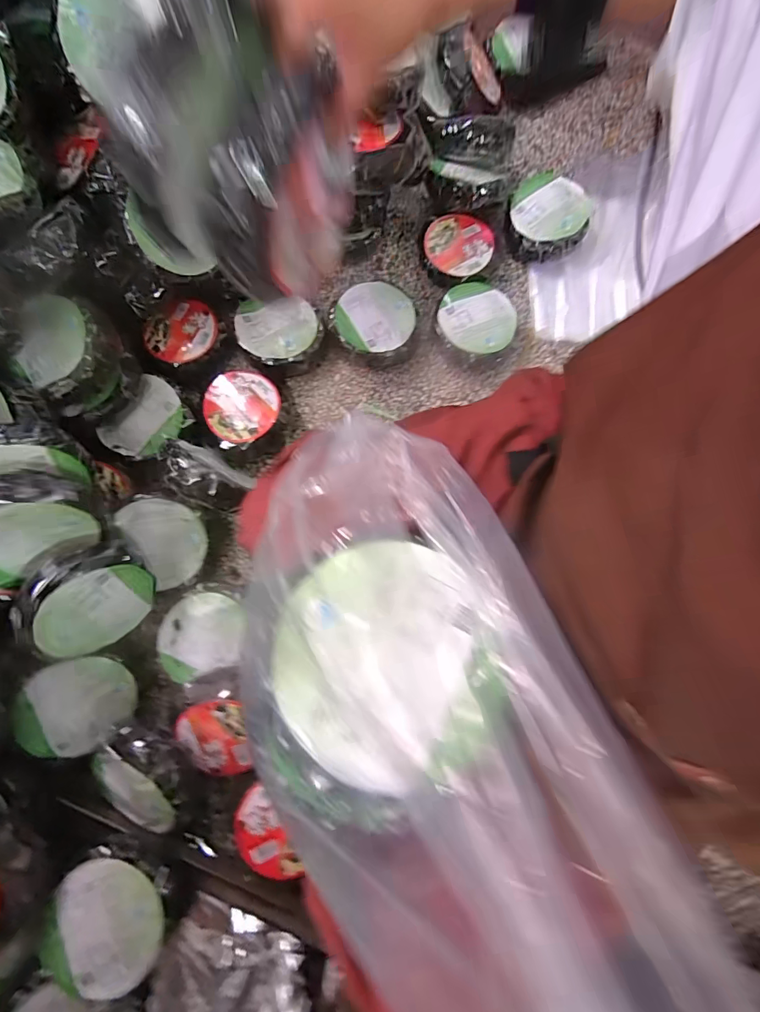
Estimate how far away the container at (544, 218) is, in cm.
88.0
